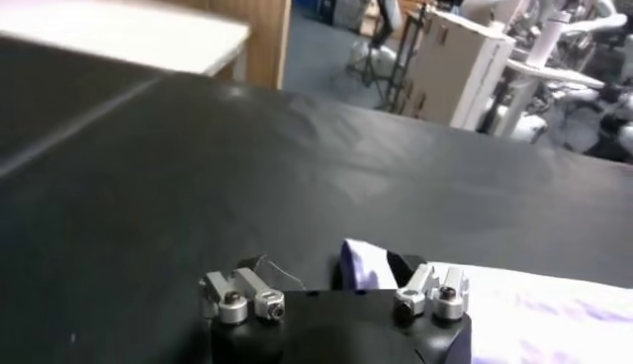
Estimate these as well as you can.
the surface at (582, 254) camera distance (cm):
34.7
estimated 3D distance, the surface at (364, 26) to the surface at (197, 191) (cm):
613.5
proximity winner the surface at (585, 302) vs the surface at (364, 26):
surface at (585, 302)
viewer distance to the surface at (538, 70) (cm):
120.8
the surface at (600, 31)/the surface at (239, 153) closer to camera:
surface at (239, 153)
camera depth of the surface at (197, 191) (cm):
31.5
